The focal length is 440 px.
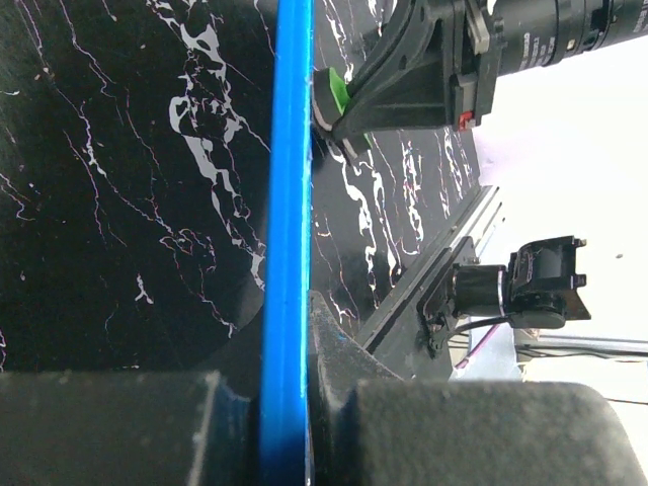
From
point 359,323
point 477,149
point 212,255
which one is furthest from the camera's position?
point 477,149

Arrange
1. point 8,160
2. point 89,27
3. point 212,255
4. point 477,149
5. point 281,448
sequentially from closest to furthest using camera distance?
1. point 281,448
2. point 8,160
3. point 89,27
4. point 212,255
5. point 477,149

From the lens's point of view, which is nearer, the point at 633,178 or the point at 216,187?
the point at 216,187

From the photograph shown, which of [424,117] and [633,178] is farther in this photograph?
[633,178]

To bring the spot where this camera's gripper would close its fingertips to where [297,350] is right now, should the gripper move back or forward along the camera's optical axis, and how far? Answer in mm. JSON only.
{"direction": "back", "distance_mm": 86}

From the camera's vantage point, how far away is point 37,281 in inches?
6.75

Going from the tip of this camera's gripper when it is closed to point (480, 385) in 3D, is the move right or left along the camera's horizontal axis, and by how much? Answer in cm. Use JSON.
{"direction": "right", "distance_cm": 2.2}

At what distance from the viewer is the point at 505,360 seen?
2.437 feet

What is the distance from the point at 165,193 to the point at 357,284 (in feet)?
0.650

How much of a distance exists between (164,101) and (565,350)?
0.807 m

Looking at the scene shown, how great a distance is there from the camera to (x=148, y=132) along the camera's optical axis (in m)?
0.219

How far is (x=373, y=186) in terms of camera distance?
412 mm

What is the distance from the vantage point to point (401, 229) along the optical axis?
0.456m

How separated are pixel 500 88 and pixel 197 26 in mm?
574

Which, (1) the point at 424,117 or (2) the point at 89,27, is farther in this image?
(1) the point at 424,117

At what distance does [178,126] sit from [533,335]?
0.775 meters

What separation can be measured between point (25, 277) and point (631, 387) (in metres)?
3.427

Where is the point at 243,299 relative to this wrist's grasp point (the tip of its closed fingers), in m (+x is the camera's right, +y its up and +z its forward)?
(-0.039, -0.015, 0.117)

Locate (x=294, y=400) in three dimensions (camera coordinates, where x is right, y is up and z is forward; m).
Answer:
(-0.004, -0.023, 0.064)

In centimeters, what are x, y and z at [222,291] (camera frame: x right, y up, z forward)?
(-5.9, -2.8, 25.2)

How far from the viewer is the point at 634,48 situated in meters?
0.591

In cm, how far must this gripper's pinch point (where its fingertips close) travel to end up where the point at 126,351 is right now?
10.3

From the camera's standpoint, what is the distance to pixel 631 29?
23.8cm

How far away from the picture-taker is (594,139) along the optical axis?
0.660 meters

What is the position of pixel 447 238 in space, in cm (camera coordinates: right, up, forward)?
(15.6, 0.6, 56.4)

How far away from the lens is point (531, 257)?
1.575ft

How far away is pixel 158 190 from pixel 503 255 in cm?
69.0
